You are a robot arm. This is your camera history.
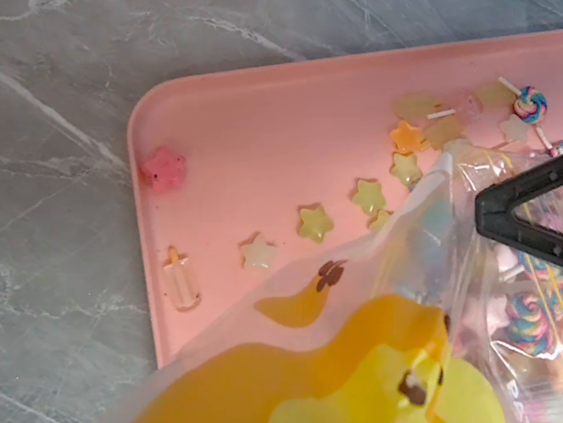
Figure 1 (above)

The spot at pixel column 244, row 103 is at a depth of 36.3 cm.
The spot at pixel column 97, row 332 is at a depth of 32.2 cm.
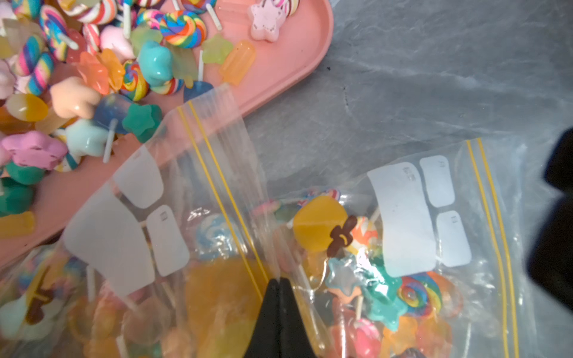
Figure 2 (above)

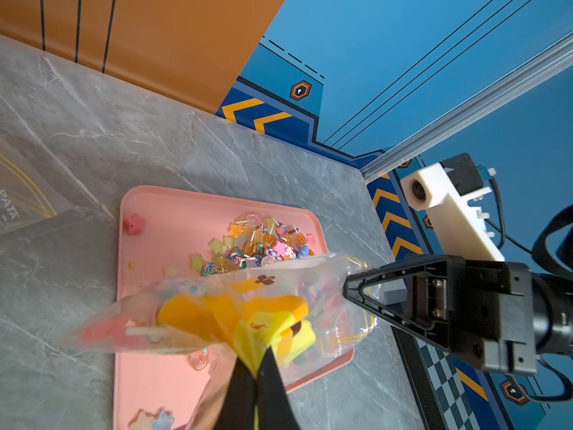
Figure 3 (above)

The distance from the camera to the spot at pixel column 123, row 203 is 26.7 cm.
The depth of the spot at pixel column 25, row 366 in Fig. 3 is 17.8 cm.
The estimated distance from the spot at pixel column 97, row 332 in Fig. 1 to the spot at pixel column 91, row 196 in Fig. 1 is 7.1 cm.
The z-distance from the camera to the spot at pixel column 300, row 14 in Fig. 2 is 13.3 cm.
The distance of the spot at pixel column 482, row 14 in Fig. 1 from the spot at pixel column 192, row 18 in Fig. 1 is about 21.0 cm.
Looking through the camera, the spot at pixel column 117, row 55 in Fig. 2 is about 12.5 cm away.
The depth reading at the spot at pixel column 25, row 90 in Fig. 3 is 25.1 cm.
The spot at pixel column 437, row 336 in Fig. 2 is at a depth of 10.8 cm.
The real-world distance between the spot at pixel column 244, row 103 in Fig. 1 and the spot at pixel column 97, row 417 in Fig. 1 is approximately 18.2 cm.
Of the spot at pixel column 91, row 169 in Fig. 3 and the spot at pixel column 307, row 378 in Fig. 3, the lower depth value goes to the spot at pixel column 91, row 169 in Fig. 3.
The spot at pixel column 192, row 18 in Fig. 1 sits 38.3 cm from the camera.
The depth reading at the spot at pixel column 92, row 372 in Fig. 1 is 31.6 cm.
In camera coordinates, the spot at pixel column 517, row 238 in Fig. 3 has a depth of 63.9 cm.
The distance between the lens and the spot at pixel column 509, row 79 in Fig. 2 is 13.2 cm.
